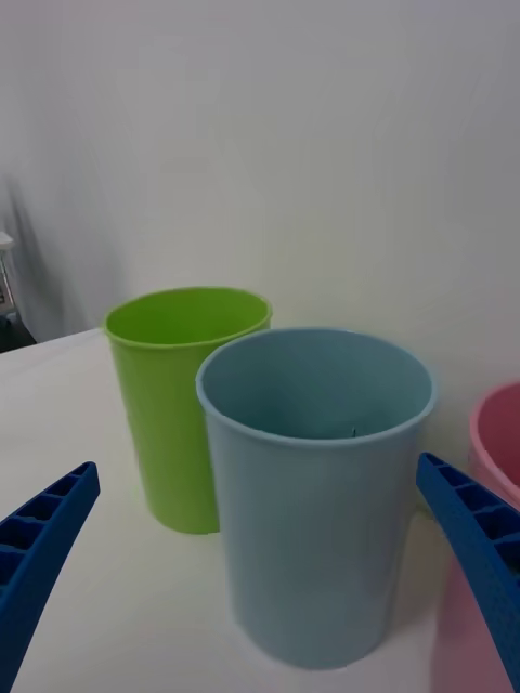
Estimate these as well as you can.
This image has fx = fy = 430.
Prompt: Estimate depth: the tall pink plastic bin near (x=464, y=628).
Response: 25.0 cm

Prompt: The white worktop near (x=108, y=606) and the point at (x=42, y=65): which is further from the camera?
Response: the point at (x=42, y=65)

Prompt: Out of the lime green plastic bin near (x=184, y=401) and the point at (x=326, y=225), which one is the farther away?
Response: the point at (x=326, y=225)

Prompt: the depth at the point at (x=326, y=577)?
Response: 28.0 cm

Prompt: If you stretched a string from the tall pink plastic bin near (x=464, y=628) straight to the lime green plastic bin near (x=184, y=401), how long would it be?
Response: 25.2 cm

